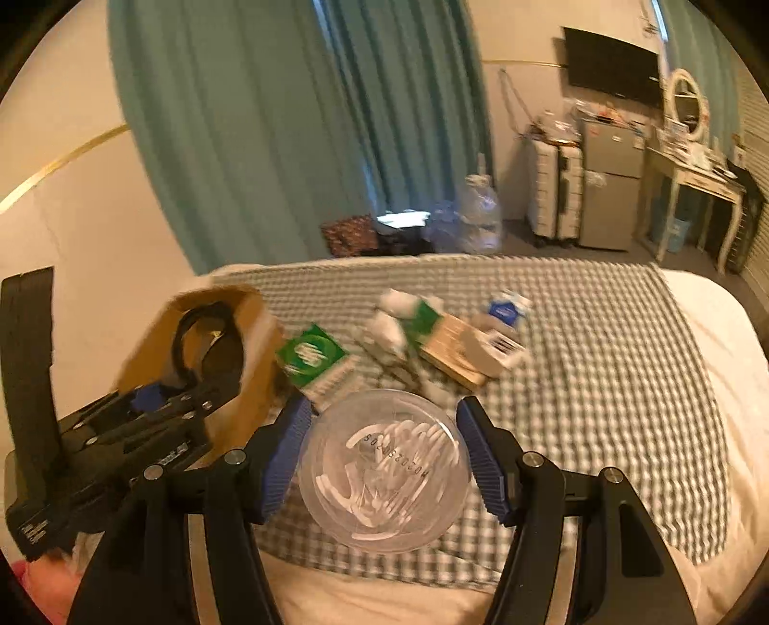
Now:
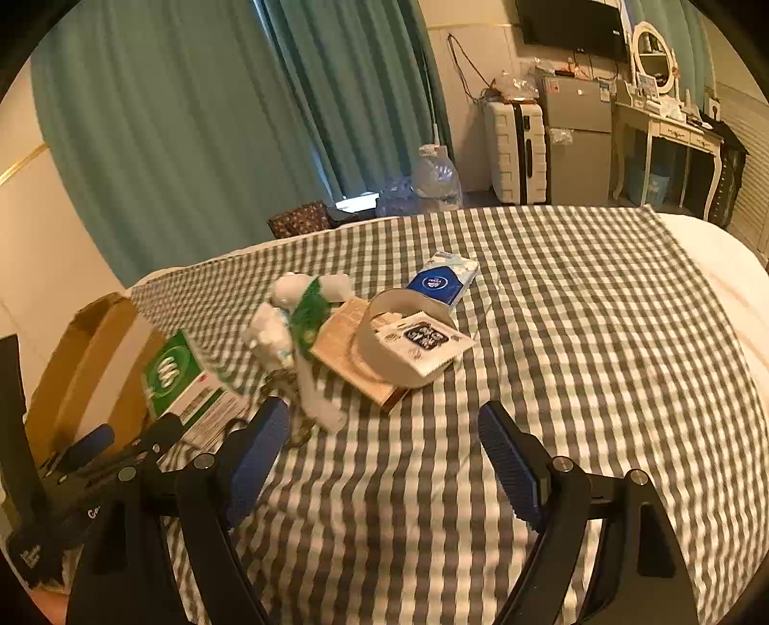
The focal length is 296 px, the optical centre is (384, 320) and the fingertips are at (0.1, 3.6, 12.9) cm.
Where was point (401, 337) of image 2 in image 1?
[489, 345]
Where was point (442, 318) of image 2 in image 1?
[509, 336]
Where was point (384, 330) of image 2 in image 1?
[479, 339]
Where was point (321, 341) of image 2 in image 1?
[430, 343]
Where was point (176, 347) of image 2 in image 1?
[315, 336]
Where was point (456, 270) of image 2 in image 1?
[517, 305]
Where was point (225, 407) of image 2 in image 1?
[353, 386]
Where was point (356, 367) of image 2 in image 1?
[458, 361]
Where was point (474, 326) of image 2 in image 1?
[526, 342]
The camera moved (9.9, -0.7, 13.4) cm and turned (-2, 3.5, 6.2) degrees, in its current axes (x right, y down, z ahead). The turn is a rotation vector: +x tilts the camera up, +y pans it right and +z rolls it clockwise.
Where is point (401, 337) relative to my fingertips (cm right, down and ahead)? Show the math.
In image 1: (489, 345)
Lens distortion: too large to triangulate
Depth ≈ 23.0 cm
Right of the camera = (x − centre x) × depth / focal length = (401 − 384) × 23.0 / 296 = 1.3 cm
Down from the camera = (y − centre y) × depth / focal length = (337 − 320) × 23.0 / 296 = 1.3 cm
Offset = (right, down, depth) − fingertips = (1.3, 1.3, 23.0) − (0.1, 3.6, 12.9) = (1.2, -2.3, 10.1) cm
Between the fingers? no
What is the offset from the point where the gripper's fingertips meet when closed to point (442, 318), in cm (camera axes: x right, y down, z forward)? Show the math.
In image 1: (509, 336)
Lens distortion: too large to triangulate
Depth ≈ 27.0 cm
Right of the camera = (x − centre x) × depth / focal length = (442 − 384) × 27.0 / 296 = 5.3 cm
Down from the camera = (y − centre y) × depth / focal length = (318 − 320) × 27.0 / 296 = -0.2 cm
Offset = (right, down, depth) − fingertips = (5.3, -0.2, 27.0) − (0.1, 3.6, 12.9) = (5.2, -3.8, 14.1) cm
Between the fingers? no
